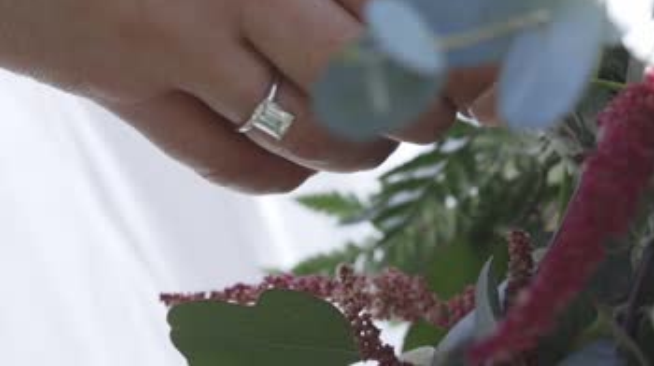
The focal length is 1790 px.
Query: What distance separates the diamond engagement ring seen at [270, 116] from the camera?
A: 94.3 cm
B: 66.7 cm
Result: B
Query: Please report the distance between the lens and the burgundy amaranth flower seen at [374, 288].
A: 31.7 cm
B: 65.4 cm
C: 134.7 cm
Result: B
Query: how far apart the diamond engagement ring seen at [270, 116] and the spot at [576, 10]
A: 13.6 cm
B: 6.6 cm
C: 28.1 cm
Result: C
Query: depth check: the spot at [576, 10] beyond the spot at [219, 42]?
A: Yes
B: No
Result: B
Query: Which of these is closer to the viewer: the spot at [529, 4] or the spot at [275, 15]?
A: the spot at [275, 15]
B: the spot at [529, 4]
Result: B
